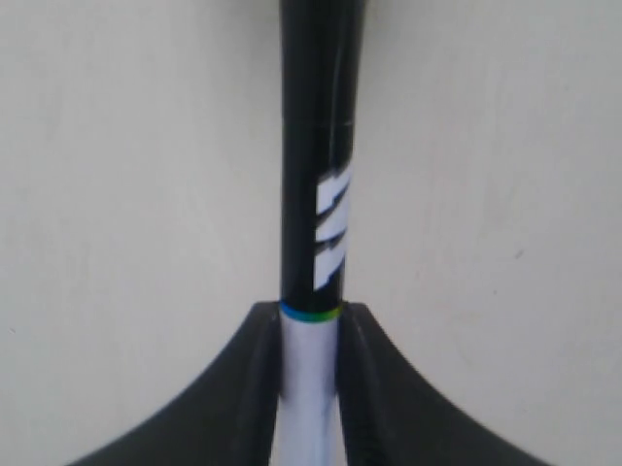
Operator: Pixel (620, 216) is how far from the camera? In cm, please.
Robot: 15.3 cm
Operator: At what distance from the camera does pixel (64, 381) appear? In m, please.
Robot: 0.241 m
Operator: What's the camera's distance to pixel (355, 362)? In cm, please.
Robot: 9.1 cm
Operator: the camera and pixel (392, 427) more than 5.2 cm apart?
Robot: Yes
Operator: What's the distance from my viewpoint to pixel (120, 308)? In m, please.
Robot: 0.213 m
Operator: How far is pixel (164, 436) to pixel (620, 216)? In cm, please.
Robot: 15.0 cm
